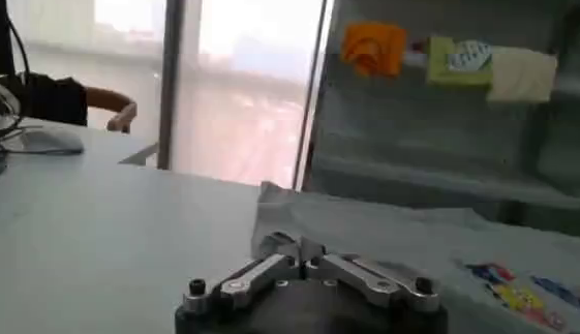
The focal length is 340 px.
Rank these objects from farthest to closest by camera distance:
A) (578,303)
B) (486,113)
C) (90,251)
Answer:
(486,113) > (578,303) > (90,251)

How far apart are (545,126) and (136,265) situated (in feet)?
5.280

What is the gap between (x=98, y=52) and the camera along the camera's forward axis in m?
1.675

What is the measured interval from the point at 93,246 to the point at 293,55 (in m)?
1.417

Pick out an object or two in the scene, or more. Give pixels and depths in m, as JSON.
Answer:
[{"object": "shirt", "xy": [413, 235], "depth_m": 0.501}]

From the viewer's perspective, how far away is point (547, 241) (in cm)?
56.4

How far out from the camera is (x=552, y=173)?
1320mm

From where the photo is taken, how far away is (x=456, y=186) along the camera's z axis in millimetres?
1123

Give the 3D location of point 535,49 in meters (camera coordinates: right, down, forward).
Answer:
(0.993, -0.478, 1.402)

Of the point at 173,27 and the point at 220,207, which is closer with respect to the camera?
the point at 220,207

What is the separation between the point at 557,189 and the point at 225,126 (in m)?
1.396

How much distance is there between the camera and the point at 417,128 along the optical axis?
57.71 inches

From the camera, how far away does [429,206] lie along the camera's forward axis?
1.524 metres

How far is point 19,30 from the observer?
65.35 inches

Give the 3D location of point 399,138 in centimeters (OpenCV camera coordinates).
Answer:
(47.0, -12.5, 148.2)

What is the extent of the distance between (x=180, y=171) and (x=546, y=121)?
5.496 feet

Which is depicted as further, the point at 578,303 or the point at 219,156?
the point at 219,156

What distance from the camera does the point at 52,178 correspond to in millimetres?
486
